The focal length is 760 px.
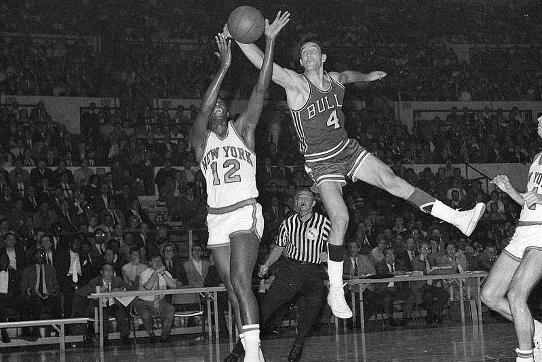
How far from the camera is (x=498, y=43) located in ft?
74.8

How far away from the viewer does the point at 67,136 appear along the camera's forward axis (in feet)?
54.0

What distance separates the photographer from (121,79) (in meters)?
19.0

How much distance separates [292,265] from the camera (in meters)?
8.12

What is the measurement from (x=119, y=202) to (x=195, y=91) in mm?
5290

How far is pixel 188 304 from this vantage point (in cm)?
1287

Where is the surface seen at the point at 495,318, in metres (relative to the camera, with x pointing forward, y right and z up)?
(13.01, 3.87, -2.36)

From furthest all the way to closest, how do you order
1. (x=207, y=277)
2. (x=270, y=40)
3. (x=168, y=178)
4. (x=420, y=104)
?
(x=420, y=104)
(x=168, y=178)
(x=207, y=277)
(x=270, y=40)

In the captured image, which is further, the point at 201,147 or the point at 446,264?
the point at 446,264

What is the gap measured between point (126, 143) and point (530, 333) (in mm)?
12292

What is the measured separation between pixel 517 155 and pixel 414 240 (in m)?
6.32

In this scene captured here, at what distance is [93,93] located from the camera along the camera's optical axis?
60.8ft

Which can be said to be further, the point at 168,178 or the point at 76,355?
the point at 168,178

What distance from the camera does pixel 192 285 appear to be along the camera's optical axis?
12.2 metres

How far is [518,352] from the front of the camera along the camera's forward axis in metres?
5.63

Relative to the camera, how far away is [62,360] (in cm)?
901

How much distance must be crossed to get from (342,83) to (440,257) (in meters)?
7.36

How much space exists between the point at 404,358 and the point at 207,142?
9.56ft

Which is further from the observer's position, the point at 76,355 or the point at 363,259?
the point at 363,259

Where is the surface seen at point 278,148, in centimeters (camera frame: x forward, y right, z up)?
(1778, 18, 76)

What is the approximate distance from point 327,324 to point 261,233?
663cm

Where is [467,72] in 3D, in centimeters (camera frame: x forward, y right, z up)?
(2198, 579, 319)

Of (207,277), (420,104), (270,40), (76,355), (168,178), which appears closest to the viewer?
(270,40)
